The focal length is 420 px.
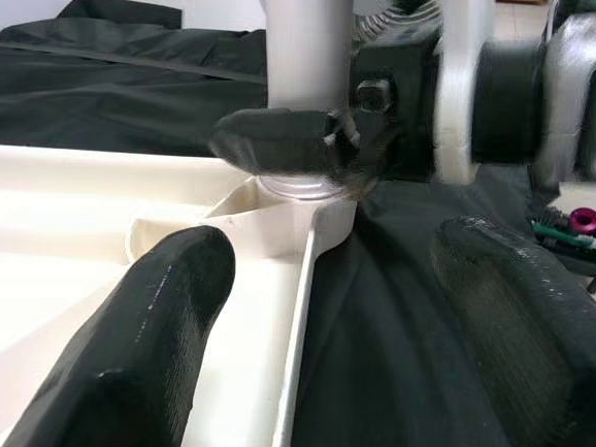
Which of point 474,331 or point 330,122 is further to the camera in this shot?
point 330,122

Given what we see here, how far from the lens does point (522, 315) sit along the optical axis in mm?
67

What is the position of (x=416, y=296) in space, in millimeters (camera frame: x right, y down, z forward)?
(60, 37, 214)

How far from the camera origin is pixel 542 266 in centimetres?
7.0

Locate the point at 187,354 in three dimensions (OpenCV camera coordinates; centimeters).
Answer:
(-1.9, 2.3, 7.3)

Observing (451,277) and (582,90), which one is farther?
(582,90)

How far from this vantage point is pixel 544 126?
0.142 metres

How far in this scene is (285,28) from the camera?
0.181 m

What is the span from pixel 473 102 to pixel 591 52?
36 mm

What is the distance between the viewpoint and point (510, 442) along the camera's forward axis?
0.070 m

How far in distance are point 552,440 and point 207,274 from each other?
0.207 ft

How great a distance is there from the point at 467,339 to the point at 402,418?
0.097 m

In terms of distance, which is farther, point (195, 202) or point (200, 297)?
point (195, 202)

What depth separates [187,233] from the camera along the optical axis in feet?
0.309

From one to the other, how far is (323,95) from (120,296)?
145 millimetres

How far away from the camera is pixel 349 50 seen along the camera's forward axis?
0.603ft

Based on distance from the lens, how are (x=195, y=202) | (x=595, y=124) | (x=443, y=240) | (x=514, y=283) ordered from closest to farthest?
(x=514, y=283) < (x=443, y=240) < (x=595, y=124) < (x=195, y=202)

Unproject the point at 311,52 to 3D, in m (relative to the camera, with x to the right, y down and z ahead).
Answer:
(0.006, -0.074, 0.180)

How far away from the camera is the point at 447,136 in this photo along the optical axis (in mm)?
150

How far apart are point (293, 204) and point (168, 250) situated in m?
0.127

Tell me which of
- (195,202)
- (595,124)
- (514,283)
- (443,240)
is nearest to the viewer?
(514,283)

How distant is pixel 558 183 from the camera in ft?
0.502
